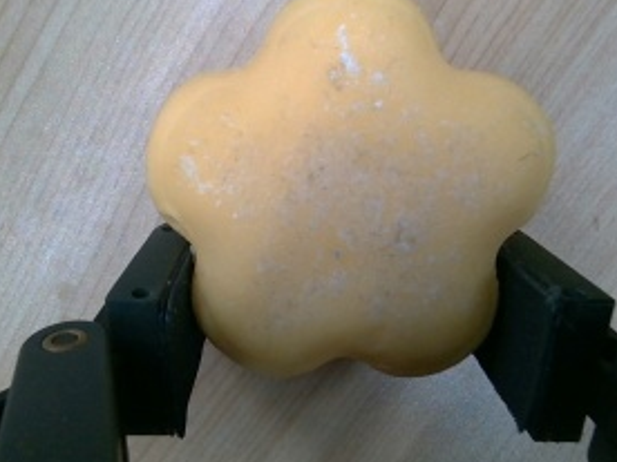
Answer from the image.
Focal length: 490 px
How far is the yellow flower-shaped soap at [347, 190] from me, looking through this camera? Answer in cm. Its depth is about 6.9 cm.
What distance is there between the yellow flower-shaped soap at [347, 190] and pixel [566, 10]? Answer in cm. They're about 6.9 cm apart.
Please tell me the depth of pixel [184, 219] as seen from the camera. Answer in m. Maybe 0.074 m.
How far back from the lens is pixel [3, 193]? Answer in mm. It's about 102 mm away.
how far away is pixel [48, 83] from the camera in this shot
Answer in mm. The depth is 99 mm.
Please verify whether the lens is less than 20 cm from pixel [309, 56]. yes
